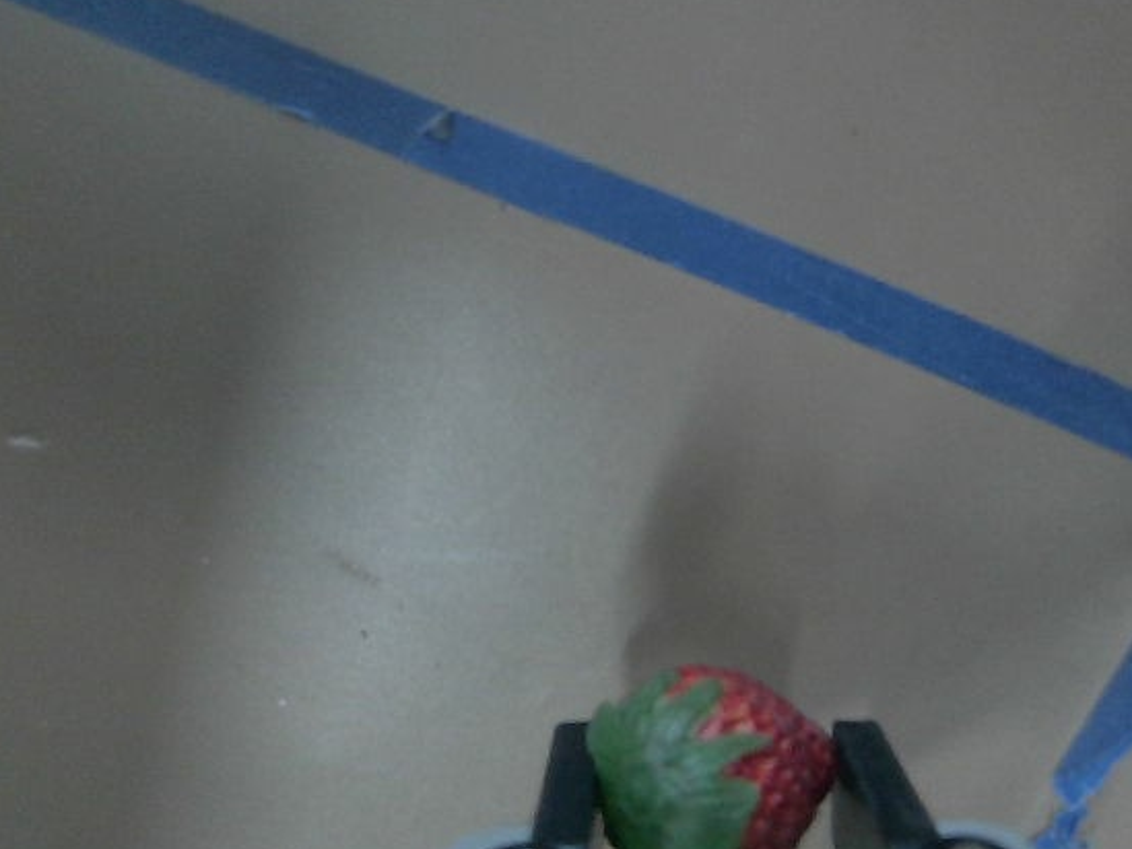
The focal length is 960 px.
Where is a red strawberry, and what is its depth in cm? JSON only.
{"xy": [716, 773], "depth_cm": 12.9}
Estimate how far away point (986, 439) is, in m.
0.149
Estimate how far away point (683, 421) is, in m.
0.152
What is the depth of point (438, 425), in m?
0.154
